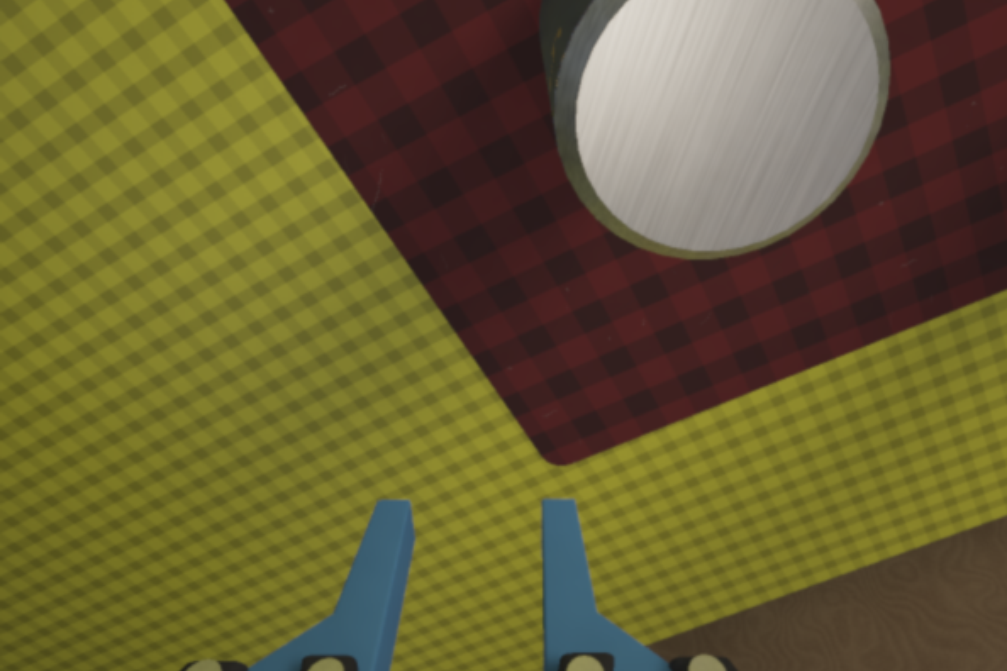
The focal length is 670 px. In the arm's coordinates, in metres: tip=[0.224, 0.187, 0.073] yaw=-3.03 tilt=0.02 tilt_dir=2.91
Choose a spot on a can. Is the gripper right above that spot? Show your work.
Can: at (709, 80)
Spot straight below the gripper: (500, 175)
Error right in the picture ≈ 0.044 m
Error up in the picture ≈ 0.062 m
Picture right, in the arm's axes = (cos(yaw), sin(yaw)) = (cos(-3.03), sin(-3.03)) = (-0.994, -0.111)
Picture up, in the arm's axes = (-sin(yaw), cos(yaw)) = (0.111, -0.994)
Move = error right * picture right + error up * picture up = 0.044 * (-0.994, -0.111) + 0.062 * (0.111, -0.994) = (-0.037, -0.067) m
Target = tip + move = (0.224, 0.187) + (-0.037, -0.067) = (0.187, 0.120) m
Length of the move = sqrt((-0.037)^2 + (-0.067)^2) = 0.077 m
Lined up (within 0.02 m)? 0.077 >= 0.02, so no
